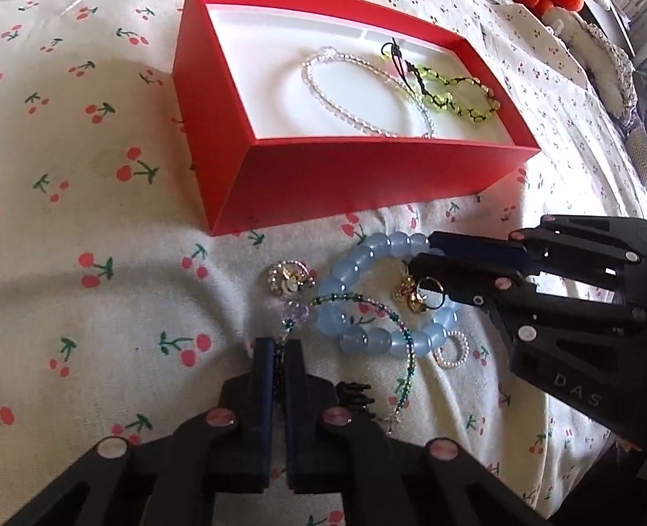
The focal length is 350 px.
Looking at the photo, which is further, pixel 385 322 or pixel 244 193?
pixel 385 322

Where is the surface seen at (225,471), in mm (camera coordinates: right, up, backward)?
(-20, -45, -63)

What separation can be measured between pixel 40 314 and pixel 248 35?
12.9 cm

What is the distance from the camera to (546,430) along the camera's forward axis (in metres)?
0.152

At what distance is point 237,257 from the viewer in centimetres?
12.3

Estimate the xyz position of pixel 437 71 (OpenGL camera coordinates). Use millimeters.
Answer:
(70, 110, -173)

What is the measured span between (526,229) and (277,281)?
0.125m

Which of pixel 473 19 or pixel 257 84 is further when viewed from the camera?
pixel 473 19

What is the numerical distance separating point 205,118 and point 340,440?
0.337 ft

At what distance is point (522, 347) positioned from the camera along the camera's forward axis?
102mm

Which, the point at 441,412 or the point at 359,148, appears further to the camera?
the point at 441,412

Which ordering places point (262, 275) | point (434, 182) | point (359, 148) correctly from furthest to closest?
point (434, 182), point (262, 275), point (359, 148)

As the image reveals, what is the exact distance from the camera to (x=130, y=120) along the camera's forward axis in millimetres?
112

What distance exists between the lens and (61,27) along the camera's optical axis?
108mm

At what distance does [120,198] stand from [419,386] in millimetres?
140

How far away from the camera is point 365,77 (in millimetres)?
141

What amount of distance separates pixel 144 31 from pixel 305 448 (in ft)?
0.639

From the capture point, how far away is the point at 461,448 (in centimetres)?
6.6

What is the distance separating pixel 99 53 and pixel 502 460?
0.952ft

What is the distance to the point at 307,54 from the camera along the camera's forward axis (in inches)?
5.04

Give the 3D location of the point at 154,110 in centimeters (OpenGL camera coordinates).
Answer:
(-6.8, 6.3, -12.0)

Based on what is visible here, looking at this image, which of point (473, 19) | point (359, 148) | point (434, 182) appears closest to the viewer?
point (359, 148)

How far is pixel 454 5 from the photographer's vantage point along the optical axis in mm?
356
